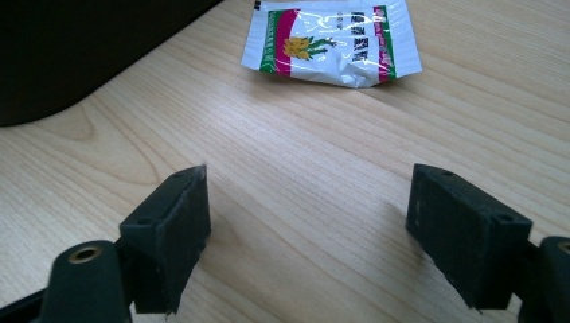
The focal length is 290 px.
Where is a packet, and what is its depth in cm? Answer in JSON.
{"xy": [338, 43], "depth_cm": 13.9}
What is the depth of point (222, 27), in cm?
15.9
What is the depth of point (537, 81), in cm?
14.0
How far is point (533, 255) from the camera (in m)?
0.06
